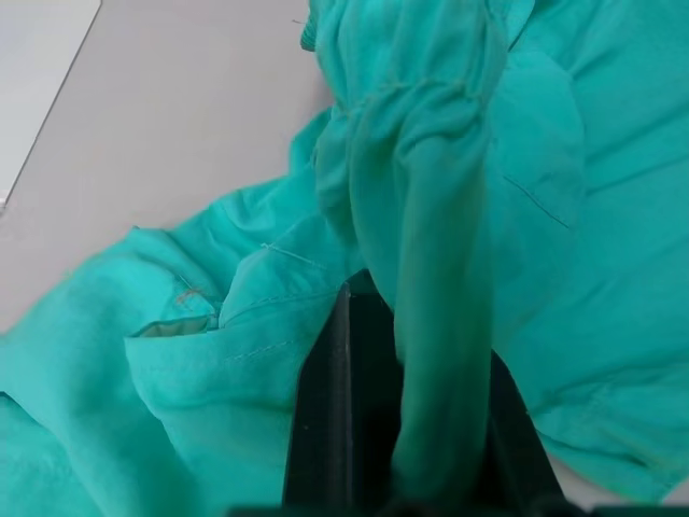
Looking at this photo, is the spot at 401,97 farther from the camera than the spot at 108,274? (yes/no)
no
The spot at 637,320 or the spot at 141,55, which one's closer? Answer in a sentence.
It looks like the spot at 637,320 is nearer.
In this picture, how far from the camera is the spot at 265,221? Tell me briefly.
0.146 metres or so.
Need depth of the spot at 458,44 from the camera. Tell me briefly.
Close to 0.066 metres.
